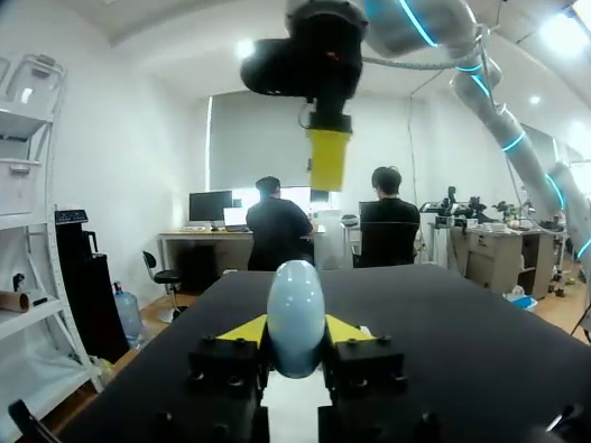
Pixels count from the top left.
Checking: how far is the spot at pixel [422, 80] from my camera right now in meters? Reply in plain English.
The camera sees the spot at pixel [422, 80] at a depth of 2.19m.

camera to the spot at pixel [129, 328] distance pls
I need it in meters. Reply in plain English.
The camera's distance to the spot at pixel [129, 328] comes out to 1.23m.

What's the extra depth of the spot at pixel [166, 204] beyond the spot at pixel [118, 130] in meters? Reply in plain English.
Compared with the spot at pixel [118, 130], the spot at pixel [166, 204] is farther from the lens by 0.80m.

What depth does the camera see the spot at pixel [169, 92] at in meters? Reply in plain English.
From the viewpoint of this photo, the spot at pixel [169, 92] is 2.21m away.

